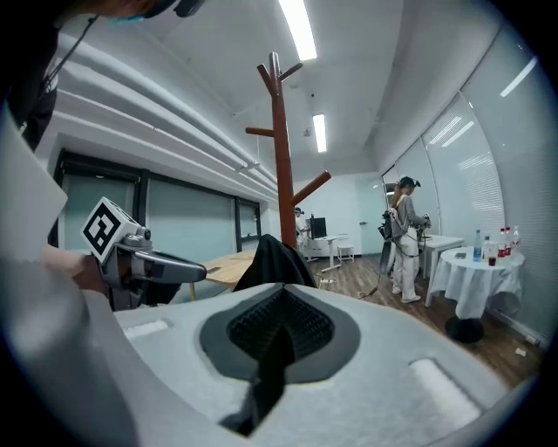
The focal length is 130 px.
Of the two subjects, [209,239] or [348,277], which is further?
[348,277]

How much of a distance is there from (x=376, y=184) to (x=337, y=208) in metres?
1.449

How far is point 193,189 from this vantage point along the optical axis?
69.65 inches

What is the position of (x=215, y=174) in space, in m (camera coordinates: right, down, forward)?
(-0.965, -0.703, 1.795)

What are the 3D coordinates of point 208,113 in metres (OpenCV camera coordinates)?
(-1.134, -1.699, 1.596)

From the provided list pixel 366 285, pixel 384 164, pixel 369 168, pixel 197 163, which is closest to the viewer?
pixel 197 163

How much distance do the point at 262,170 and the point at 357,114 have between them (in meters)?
2.698

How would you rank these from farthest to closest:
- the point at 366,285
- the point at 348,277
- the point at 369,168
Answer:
the point at 369,168 > the point at 348,277 > the point at 366,285

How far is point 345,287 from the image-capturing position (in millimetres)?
2079

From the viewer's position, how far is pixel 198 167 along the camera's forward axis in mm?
1501

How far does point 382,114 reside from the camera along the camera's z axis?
7.169 ft

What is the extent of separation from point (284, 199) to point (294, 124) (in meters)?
3.351

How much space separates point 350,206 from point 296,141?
98.42 inches

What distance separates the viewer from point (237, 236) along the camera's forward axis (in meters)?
2.695

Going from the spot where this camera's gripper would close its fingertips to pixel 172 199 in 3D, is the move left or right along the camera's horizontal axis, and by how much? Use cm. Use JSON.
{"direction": "left", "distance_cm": 142.8}

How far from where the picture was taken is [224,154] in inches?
59.58

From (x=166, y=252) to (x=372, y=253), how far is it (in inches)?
188.73

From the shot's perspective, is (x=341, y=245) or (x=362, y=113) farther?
(x=341, y=245)

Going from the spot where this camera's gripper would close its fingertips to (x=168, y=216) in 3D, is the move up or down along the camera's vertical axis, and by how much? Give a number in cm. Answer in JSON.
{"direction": "up", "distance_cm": 11.9}

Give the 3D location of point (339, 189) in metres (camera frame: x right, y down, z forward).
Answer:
(1.861, -0.987, 3.892)

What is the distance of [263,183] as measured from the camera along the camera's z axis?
2.686 m

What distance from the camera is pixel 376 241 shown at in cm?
345.9

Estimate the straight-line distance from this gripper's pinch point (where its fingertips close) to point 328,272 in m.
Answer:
3.232

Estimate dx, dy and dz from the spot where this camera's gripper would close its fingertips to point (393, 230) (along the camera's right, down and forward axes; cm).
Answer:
(142.9, 5.8, 125.3)

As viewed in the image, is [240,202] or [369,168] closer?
[240,202]

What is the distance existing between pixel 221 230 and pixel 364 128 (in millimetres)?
4332

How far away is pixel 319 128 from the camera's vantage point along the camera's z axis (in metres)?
2.177
